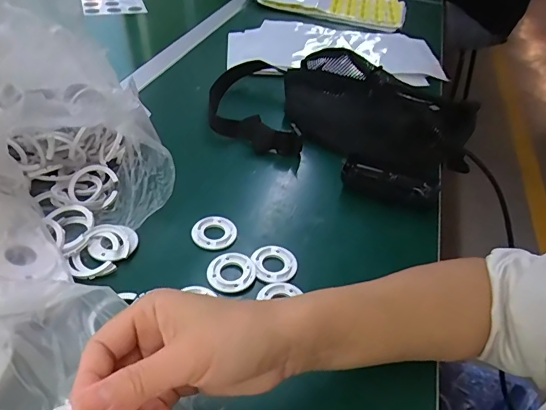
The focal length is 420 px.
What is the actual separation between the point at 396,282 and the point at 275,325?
114mm

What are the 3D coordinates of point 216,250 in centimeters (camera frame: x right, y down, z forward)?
(-5.5, 4.4, 41.2)

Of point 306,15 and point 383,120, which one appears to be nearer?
point 383,120

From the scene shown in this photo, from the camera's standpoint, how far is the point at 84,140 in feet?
1.572

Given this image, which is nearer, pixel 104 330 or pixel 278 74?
pixel 104 330

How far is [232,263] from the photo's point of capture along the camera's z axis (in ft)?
1.318

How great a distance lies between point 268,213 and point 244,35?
0.590 meters

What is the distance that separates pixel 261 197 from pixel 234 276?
12.6 cm

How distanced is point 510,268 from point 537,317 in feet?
0.154

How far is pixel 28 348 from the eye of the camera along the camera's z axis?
0.288 m

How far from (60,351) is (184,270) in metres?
0.125

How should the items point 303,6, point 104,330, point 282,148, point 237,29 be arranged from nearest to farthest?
point 104,330 < point 282,148 < point 237,29 < point 303,6

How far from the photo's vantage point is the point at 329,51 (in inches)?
25.19

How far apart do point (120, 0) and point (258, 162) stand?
0.707 meters

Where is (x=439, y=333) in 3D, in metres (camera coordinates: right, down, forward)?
(0.116, 0.090, 0.292)

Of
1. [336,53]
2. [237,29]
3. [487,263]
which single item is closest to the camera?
[487,263]

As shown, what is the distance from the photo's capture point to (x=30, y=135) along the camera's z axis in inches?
17.24

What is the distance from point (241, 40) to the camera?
35.79 inches

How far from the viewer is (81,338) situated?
0.310m

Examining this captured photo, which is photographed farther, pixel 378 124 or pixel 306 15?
pixel 306 15

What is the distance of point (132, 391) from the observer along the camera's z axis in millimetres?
201

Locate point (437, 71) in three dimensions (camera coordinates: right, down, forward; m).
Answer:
(0.387, -0.315, 0.988)

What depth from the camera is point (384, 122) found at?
57.8 centimetres
